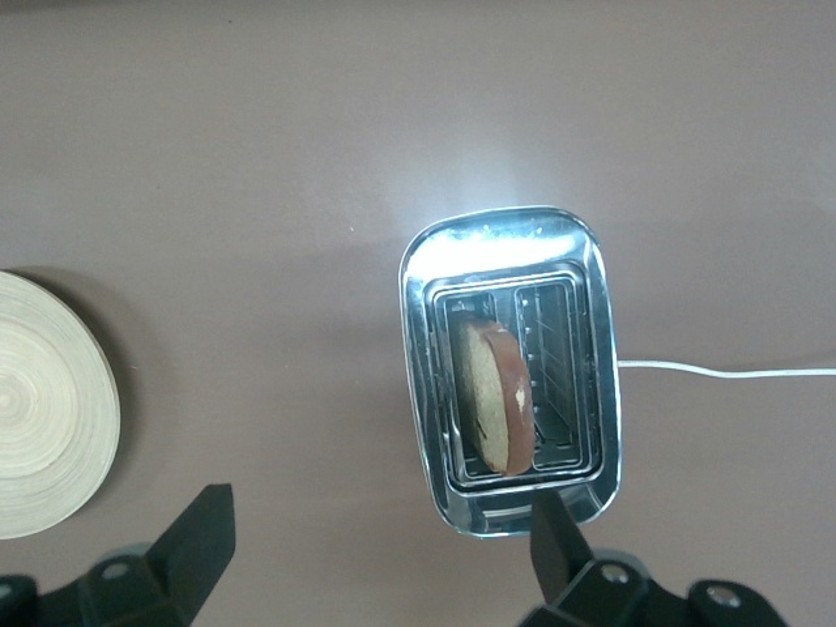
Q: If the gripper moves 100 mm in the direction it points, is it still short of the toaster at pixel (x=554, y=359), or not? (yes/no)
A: yes
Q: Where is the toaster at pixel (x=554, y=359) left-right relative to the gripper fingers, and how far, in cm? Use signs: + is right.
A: 13
